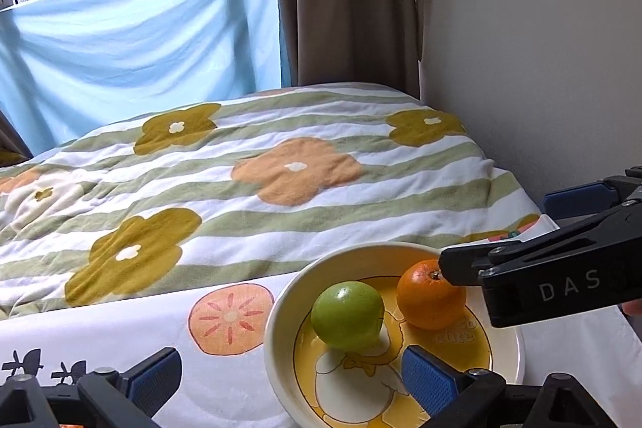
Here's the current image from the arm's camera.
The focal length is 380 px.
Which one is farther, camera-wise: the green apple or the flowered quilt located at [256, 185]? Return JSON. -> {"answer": "flowered quilt"}
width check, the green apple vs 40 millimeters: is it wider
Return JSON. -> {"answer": true}
